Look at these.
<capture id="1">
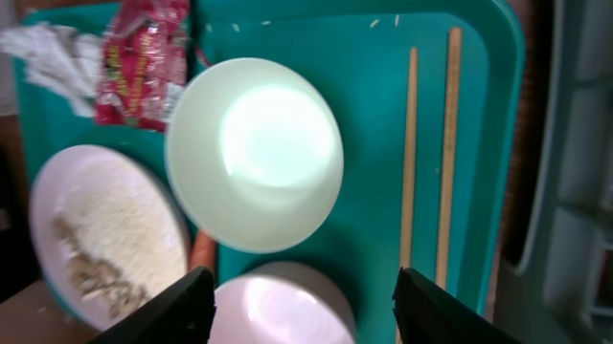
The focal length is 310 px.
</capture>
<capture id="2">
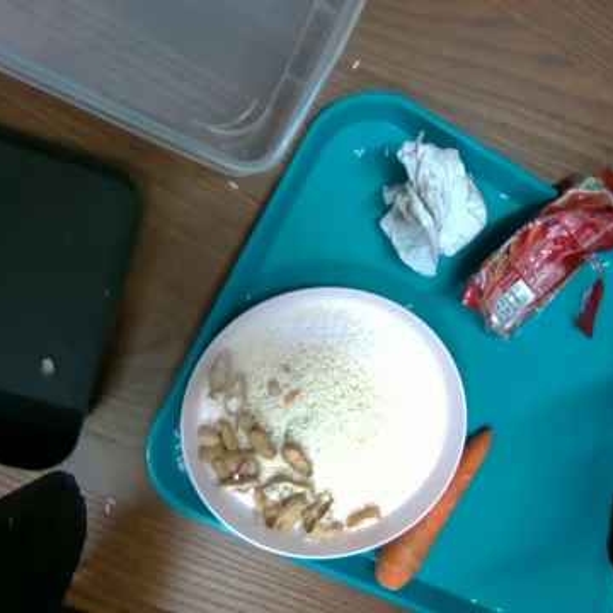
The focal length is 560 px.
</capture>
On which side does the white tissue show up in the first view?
left
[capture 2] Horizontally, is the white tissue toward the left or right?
right
